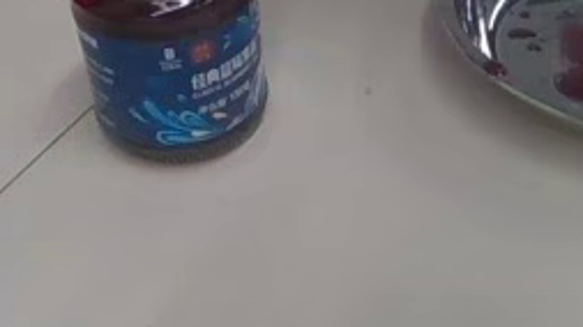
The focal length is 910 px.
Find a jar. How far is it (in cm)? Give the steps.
Position in the image: (167, 12)
Edges: (79, 29), (257, 5)
Apparent span = √((257 - 79)² + (29 - 5)²) = 180 px
True span ≈ 5.3 cm
Distance = focal length · true span / apparent span = 910 · 5.3 / 180 = 26.8 cm
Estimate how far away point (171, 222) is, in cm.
27.6
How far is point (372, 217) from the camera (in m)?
0.270
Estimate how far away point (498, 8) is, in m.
0.327
